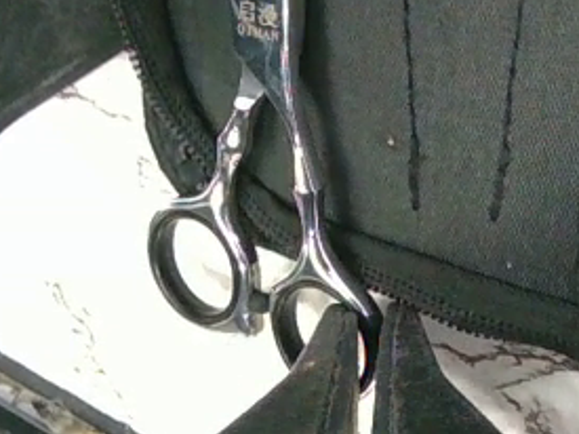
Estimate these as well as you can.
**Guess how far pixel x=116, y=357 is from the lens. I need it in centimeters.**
Pixel x=116, y=357 sits about 20.3 cm away.

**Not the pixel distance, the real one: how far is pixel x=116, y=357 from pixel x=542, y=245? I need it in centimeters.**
About 11.4 cm apart.

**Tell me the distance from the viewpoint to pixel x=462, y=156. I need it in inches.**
Looks like 5.1 in.

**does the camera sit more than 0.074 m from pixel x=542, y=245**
yes

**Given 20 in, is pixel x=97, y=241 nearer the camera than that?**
yes

